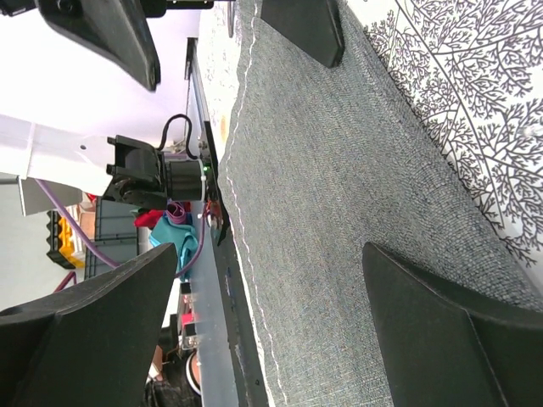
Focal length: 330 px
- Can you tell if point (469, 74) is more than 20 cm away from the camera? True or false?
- false
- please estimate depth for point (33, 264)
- roughly 238.7 cm
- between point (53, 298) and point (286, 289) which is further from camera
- point (286, 289)
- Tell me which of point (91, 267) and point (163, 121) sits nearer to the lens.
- point (163, 121)
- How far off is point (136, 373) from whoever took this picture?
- roughly 10.5 cm
